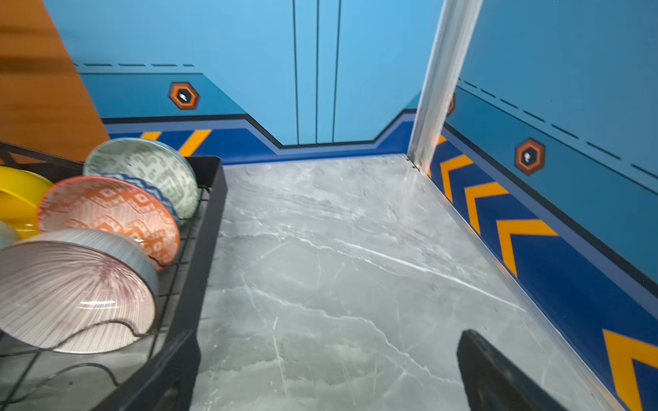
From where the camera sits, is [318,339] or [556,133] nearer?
[318,339]

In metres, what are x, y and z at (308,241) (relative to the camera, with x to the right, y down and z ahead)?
(-0.029, 0.046, 0.348)

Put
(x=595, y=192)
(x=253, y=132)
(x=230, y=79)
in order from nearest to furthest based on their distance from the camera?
(x=595, y=192)
(x=230, y=79)
(x=253, y=132)

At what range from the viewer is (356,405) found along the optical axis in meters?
0.220

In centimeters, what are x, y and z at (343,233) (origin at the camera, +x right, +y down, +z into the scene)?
(2.1, 3.7, 36.4)

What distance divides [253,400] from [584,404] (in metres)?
0.289

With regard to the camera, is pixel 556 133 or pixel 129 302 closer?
pixel 129 302

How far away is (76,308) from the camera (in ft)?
0.822

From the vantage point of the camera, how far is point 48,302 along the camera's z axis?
23.3 cm

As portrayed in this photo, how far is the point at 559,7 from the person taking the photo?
0.285m

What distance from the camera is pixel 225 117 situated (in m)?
0.458

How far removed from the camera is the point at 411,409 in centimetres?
21.9

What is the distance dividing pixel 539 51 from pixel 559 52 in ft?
0.088

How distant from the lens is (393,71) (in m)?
0.468

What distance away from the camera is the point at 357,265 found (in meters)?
0.325

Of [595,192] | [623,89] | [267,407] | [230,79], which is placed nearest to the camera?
[267,407]

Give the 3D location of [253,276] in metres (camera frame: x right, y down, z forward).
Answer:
(-0.090, 0.078, 0.306)

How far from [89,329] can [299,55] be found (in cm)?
42.8

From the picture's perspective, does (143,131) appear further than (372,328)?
Yes

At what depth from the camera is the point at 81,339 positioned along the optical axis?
0.243 meters

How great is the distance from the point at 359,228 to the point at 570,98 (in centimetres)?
28.8

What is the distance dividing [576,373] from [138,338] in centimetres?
41.7

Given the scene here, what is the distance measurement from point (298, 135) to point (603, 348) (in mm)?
510
